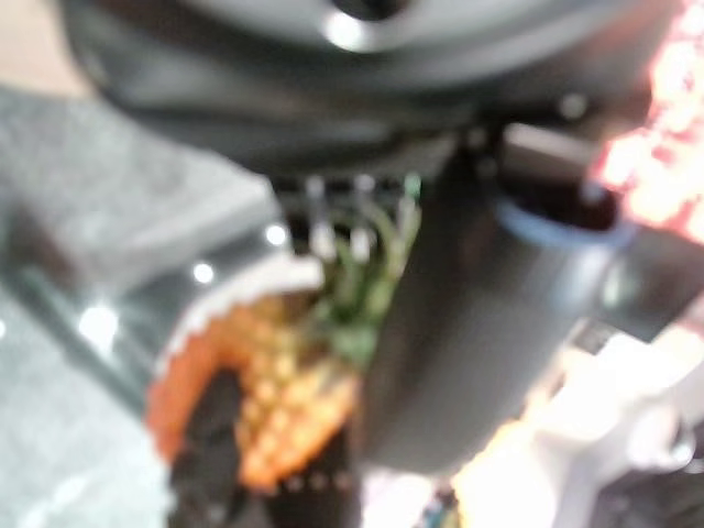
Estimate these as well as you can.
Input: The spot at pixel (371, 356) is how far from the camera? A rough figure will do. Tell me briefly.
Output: Approximately 3 inches.
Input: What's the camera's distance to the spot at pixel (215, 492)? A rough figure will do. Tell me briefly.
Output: About 6 inches from the camera.
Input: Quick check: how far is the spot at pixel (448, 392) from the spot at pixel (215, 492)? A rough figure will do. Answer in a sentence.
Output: It comes to 5 inches.
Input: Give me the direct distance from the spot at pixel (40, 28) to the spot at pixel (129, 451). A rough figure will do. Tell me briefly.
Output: Roughly 13 inches.
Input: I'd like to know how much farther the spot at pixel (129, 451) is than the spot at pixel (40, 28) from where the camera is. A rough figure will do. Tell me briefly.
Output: 7 inches behind.
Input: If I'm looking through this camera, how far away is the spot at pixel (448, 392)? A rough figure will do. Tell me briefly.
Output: 3 inches from the camera.
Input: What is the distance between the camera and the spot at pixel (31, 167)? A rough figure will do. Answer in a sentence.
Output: The spot at pixel (31, 167) sits about 7 inches away.
